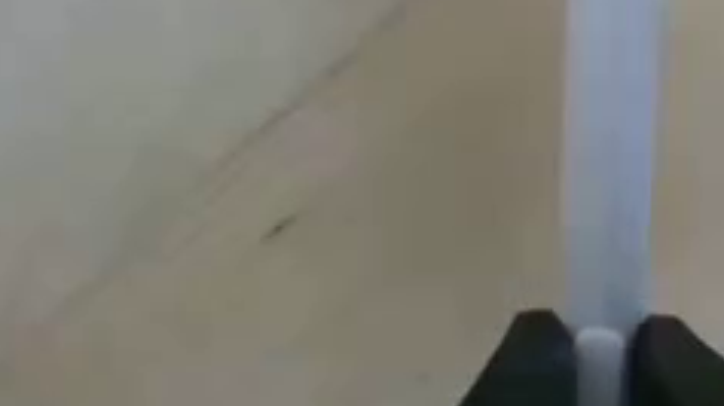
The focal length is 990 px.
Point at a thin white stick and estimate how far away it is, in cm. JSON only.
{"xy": [630, 93], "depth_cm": 12.8}
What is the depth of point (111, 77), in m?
0.124
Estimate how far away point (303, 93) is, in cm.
12.6
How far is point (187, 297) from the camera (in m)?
0.131
